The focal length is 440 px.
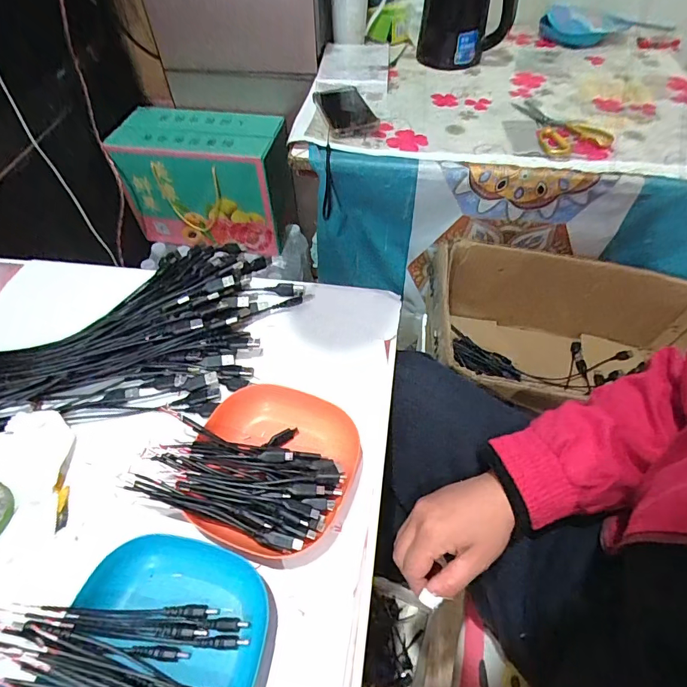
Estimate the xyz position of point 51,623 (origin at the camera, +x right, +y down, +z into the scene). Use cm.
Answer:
(-20.0, 19.1, 29.9)

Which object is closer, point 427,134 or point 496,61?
point 427,134

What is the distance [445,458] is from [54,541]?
0.353 metres

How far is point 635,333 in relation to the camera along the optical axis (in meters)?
0.808

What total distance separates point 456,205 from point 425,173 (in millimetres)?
76

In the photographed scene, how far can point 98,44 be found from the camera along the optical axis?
823 millimetres

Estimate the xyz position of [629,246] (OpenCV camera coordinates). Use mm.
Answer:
(462, -156, 705)

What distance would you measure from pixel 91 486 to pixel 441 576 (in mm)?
316

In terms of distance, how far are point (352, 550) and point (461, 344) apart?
368 mm

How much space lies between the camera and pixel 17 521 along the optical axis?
37.6 centimetres

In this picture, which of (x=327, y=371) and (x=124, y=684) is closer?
(x=124, y=684)

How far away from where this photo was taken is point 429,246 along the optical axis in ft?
2.541

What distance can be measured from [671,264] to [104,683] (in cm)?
88.4

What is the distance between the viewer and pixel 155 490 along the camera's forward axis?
34.6cm

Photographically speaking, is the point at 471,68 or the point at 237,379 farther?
the point at 471,68

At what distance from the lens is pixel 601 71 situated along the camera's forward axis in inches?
32.72

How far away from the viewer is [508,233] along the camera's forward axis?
0.721 metres

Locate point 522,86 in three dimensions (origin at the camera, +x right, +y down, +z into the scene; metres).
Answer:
(0.325, -0.466, 0.792)

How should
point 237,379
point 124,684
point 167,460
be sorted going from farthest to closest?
point 237,379, point 167,460, point 124,684

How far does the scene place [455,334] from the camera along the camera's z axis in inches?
27.70

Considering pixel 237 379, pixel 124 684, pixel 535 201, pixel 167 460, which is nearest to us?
pixel 124 684

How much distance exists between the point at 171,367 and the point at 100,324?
0.314ft

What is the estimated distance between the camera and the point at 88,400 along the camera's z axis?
44.1 centimetres
